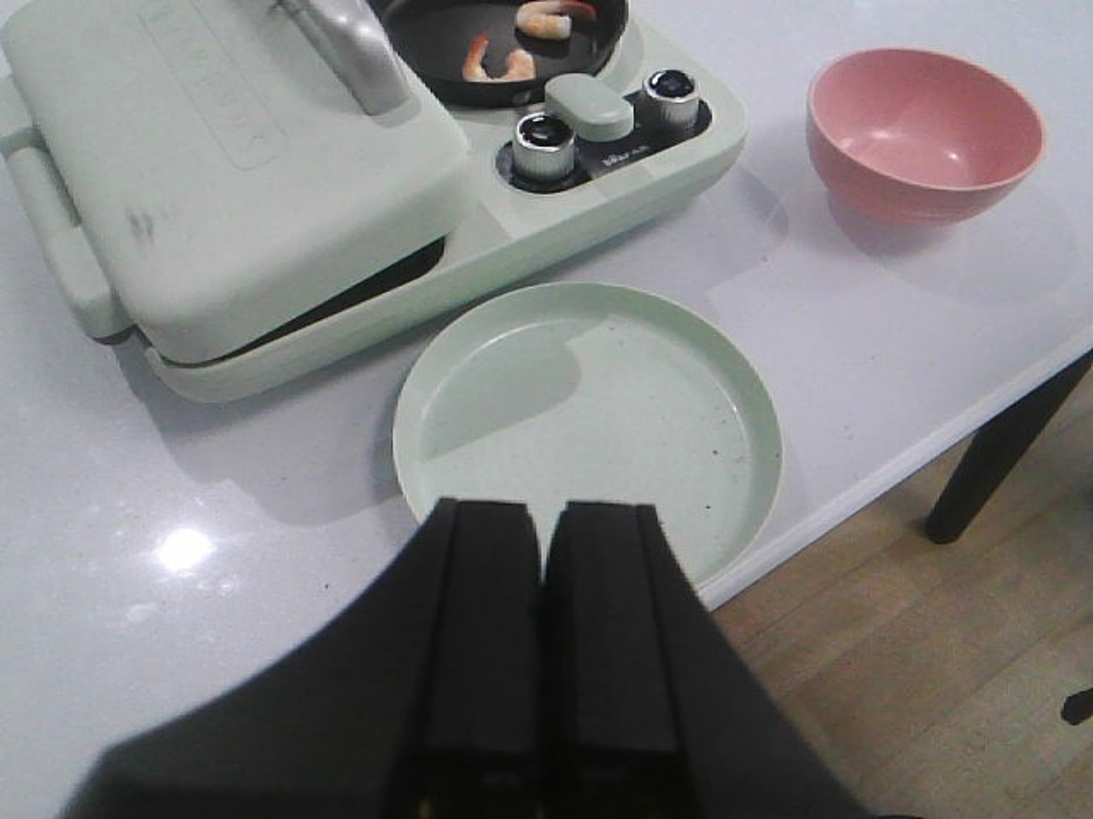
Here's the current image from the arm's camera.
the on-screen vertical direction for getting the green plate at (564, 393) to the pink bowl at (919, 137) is up
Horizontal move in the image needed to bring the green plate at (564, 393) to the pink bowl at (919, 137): right.
